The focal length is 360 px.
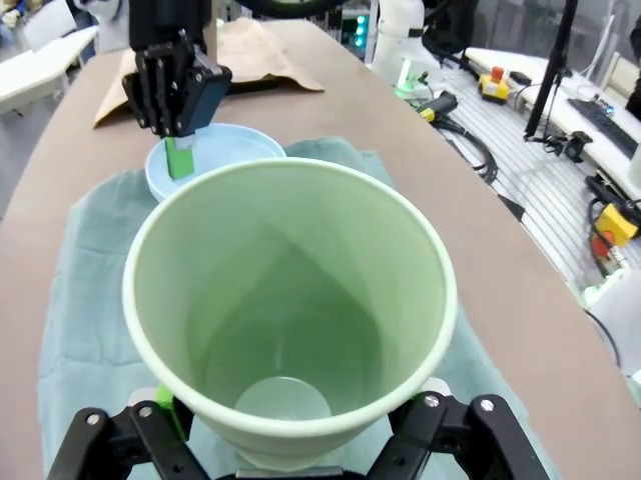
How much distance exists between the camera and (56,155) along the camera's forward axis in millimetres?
424

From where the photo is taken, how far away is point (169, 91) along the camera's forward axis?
0.844 ft

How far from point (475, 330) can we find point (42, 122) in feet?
10.575

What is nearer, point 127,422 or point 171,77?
point 127,422

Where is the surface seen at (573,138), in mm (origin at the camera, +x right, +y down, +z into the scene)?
(633, -266, 696)

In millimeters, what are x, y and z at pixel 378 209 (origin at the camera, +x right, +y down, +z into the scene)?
(22, -13, 120)

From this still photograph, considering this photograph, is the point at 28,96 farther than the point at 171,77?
Yes

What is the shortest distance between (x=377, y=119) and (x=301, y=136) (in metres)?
0.118

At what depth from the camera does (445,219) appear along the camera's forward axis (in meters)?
0.356

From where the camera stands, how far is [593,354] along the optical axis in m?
0.251

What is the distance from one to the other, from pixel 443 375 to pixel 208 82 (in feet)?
0.884

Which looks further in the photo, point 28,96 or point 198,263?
point 28,96

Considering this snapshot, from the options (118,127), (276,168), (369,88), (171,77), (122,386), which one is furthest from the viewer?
(369,88)

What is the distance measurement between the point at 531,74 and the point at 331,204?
1182 mm

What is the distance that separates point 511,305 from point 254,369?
23.1cm

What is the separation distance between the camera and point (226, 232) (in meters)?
0.131

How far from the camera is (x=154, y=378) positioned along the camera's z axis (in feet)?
0.752

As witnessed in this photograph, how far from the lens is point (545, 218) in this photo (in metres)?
0.579

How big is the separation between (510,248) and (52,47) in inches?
59.83

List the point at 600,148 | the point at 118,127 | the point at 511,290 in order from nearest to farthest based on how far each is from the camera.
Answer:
1. the point at 511,290
2. the point at 118,127
3. the point at 600,148

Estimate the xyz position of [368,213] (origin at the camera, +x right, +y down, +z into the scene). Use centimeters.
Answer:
(1.9, -1.2, 12.4)

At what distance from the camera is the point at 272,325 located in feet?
0.566

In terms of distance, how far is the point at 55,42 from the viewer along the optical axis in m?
0.996
